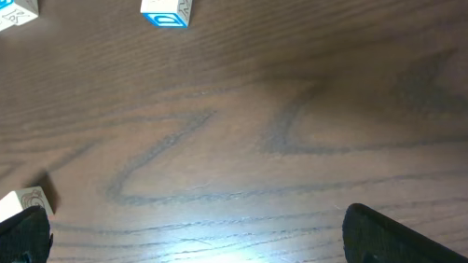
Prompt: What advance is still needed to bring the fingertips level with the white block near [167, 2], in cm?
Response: About 16.7 cm.

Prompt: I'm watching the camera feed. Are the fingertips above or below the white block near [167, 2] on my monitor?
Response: Below.

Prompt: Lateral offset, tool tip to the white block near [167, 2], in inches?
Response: 0.8 in to the left.

